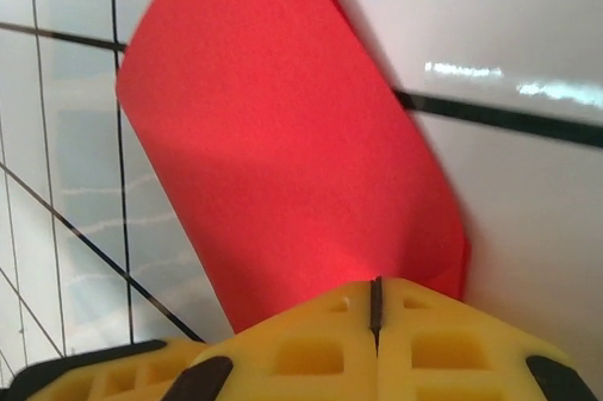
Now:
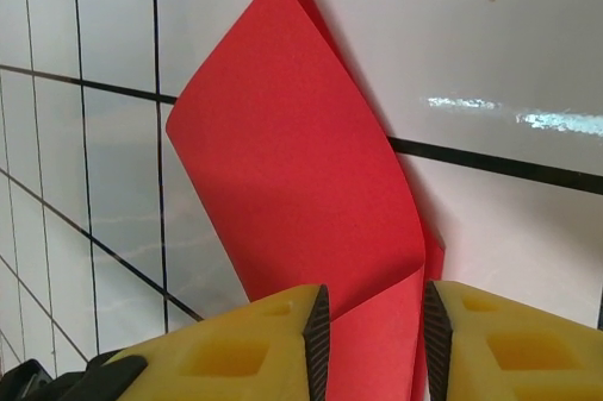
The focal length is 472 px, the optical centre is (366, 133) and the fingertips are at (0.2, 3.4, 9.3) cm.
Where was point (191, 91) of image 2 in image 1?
[141, 34]
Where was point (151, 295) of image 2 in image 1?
[112, 276]
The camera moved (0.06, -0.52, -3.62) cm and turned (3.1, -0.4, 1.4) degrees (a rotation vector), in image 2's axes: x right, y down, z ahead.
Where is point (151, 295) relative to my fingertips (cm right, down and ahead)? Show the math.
In image 1: (112, 276)
Lens distortion: small
Corrected for the turn = (112, 276) rotated by (-3.1, 0.4, -1.4) degrees = (116, 310)
Shift in x = 116 - 151 = -35 px
Pixels from centre = 116 - 366 = -250 px
Depth = (focal length × move right - pixels from centre × move ahead) / shift = (472 × 0.06 - (-250) × (-3.62)) / (-35) = (28.32 - 905) / (-35) = -876.68 / (-35) = 25.0 cm
Right of the camera = (x - centre x) × depth / focal length = (151 - 366) × 25.0 / 472 = -11.4 cm
Down from the camera = (y - centre y) × depth / focal length = (295 - 133) × 25.0 / 472 = 8.6 cm
From the fingertips = (right, down, depth) - fingertips = (-11.4, 8.6, 25.0) - (0.2, 3.4, 9.3) = (-11.6, 5.2, 15.7) cm
Between the fingers? no
